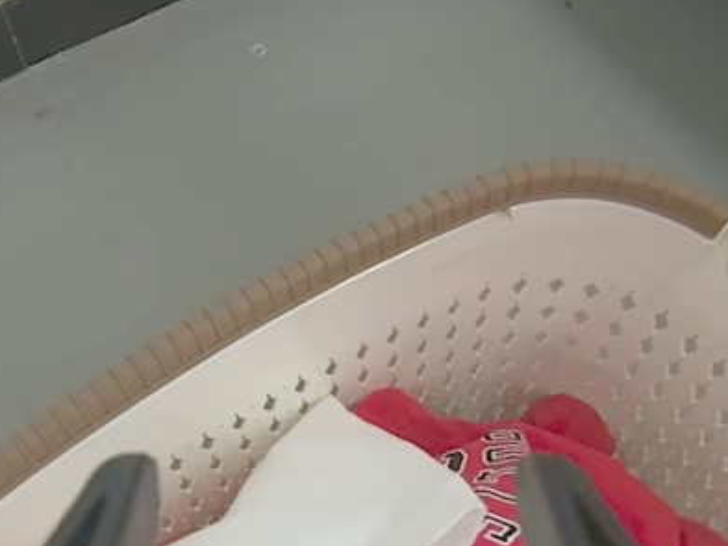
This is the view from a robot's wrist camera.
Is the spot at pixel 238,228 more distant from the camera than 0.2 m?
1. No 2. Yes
2
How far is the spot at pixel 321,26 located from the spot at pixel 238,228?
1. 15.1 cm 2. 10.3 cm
1
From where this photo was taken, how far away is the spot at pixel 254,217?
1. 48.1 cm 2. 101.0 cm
1
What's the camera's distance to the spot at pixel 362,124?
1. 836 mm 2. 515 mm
2
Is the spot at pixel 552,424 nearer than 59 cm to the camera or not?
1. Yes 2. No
1
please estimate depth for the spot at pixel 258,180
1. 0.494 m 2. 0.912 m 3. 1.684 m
1
